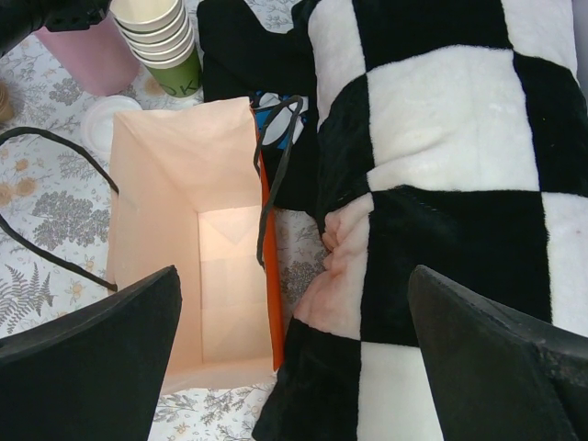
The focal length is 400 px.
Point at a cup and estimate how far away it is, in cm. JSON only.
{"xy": [174, 73], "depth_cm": 55.6}
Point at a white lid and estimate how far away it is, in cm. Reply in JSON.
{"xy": [98, 117], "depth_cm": 57.0}
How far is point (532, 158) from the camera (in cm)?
36.6
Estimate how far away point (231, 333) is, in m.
0.527
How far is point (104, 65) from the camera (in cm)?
58.1
